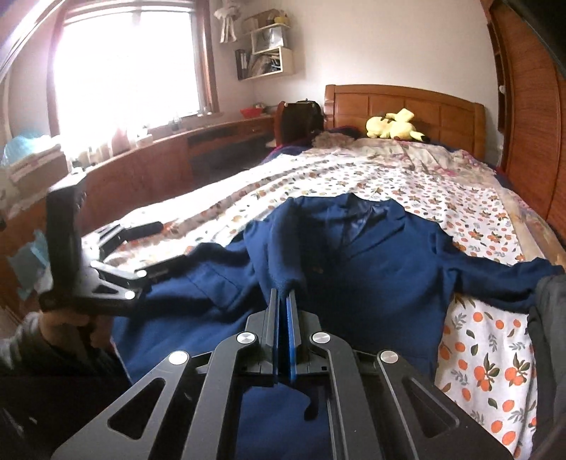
what is distance of the surface at x=319, y=103 to the camera
[A] 67.4 cm
[B] 180.5 cm
[C] 110.3 cm
[B]
what is distance of the surface at x=150, y=100 to the camera
[A] 245.4 cm
[B] 465.8 cm
[C] 68.1 cm
[D] 129.3 cm
[D]
what is distance of the surface at x=143, y=317 to the camera
[A] 15.5 cm
[B] 28.0 cm
[B]
what is distance of the surface at x=253, y=290 to the camera
[A] 9.6 cm
[B] 5.2 cm
[C] 17.7 cm
[D] 32.7 cm
[D]
what is distance of the surface at x=149, y=166 to the camera
[A] 73.1 cm
[B] 106.0 cm
[B]
